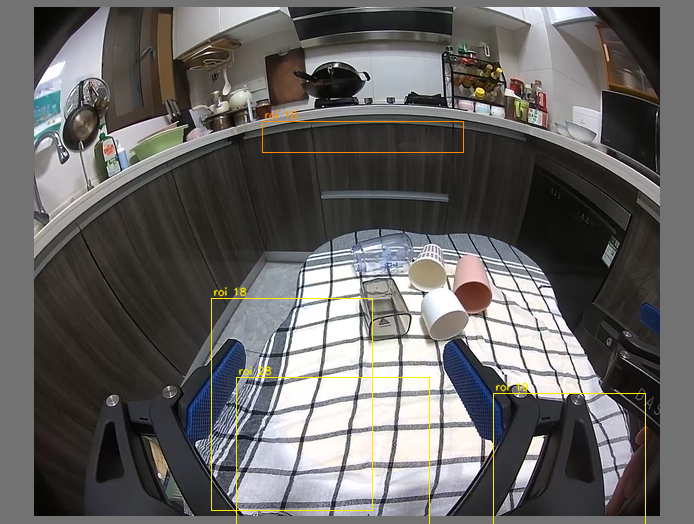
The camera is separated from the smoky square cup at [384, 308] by 38 centimeters.
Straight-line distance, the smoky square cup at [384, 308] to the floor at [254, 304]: 93 centimeters.
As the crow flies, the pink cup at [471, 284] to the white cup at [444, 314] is 11 centimeters.
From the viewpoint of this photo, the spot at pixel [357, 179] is 101 centimeters away.
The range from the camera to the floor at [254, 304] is 115 centimeters.
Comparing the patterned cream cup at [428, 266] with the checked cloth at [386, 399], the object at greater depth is the patterned cream cup.
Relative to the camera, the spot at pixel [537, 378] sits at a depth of 26 centimeters.
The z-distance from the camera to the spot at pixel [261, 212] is 120 centimeters.
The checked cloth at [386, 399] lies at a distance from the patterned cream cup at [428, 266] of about 25 centimeters.
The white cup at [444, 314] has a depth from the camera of 32 centimeters.
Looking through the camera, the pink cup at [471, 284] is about 38 centimeters away.
